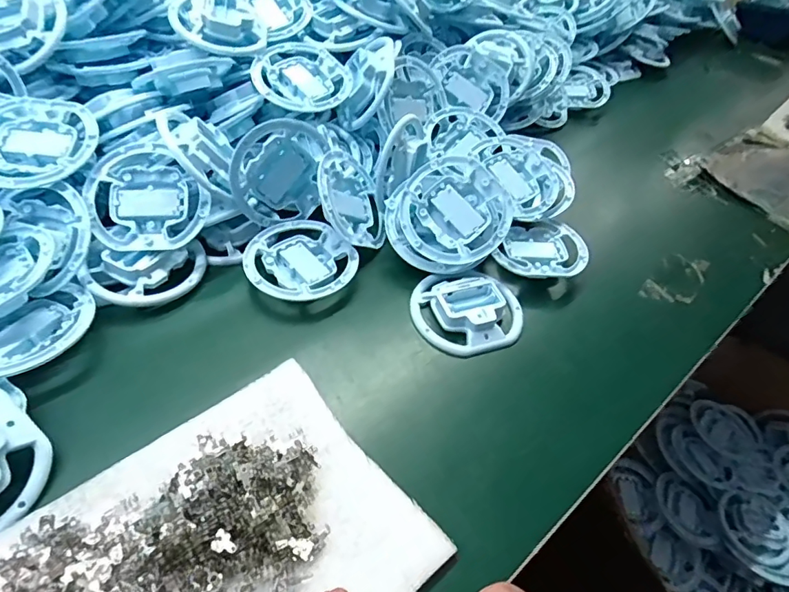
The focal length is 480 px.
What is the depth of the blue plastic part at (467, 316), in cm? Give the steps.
Edge pixels: (410, 315), (523, 315)
True size ~ 10.4 cm
Size in pixels = 523 - 410 = 113 px
Depth = focal length * true size / size in pixels = 480 * 10.4 / 113 = 44.2 cm
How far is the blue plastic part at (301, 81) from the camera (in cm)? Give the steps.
Edge pixels: (250, 77), (351, 77)
True size ~ 10.9 cm
Size in pixels = 351 - 250 = 101 px
Depth = focal length * true size / size in pixels = 480 * 10.9 / 101 = 51.8 cm
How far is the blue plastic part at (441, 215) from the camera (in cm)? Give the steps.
Edge pixels: (404, 260), (493, 175)
True size ~ 11.9 cm
Size in pixels = sqrt((493 - 404)**2 + (260 - 175)**2) = 123 px
Depth = focal length * true size / size in pixels = 480 * 11.9 / 123 = 46.4 cm
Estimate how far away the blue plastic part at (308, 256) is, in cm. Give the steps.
Edge pixels: (242, 260), (359, 260)
True size ~ 11.2 cm
Size in pixels = 359 - 242 = 117 px
Depth = focal length * true size / size in pixels = 480 * 11.2 / 117 = 45.9 cm
